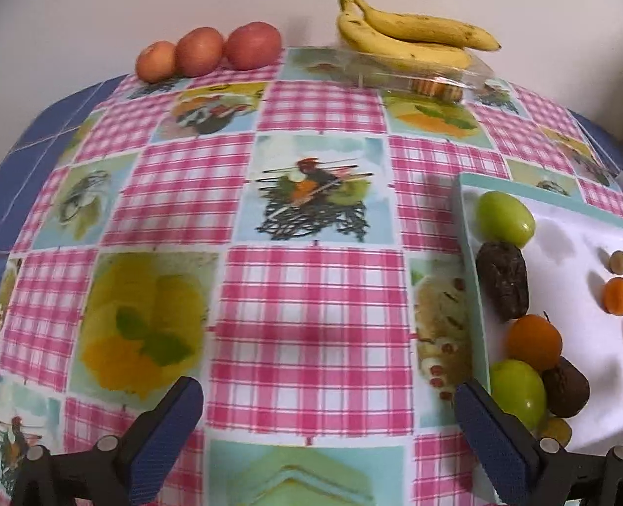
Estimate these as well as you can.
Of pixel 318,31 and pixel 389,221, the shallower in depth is pixel 389,221.
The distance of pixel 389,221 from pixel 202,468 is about 21 cm.
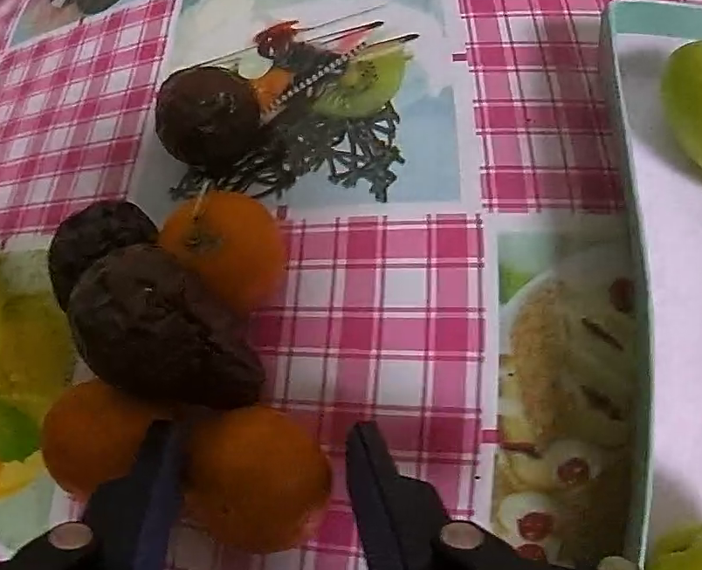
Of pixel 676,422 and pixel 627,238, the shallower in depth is pixel 676,422.
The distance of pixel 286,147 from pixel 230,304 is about 6 cm.
